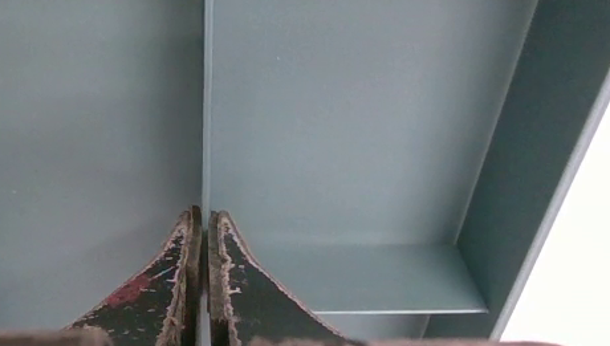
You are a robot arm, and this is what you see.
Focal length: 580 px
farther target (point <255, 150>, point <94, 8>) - Point <255, 150>
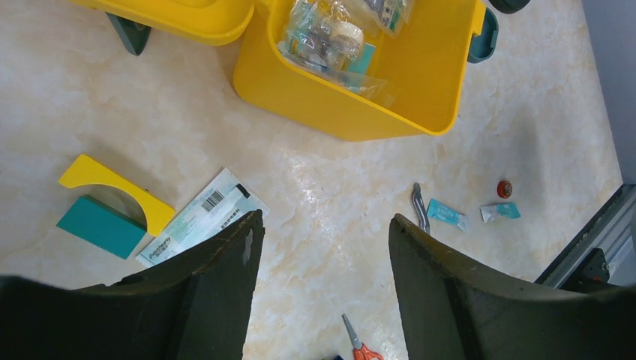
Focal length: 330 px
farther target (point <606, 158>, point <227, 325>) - Point <606, 158>
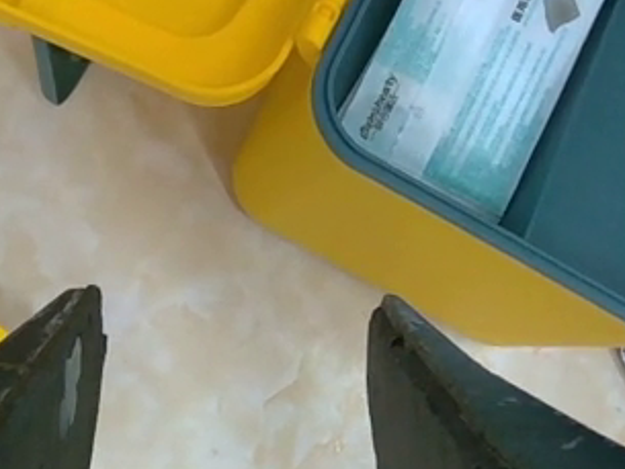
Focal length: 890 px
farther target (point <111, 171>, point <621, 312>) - Point <111, 171>
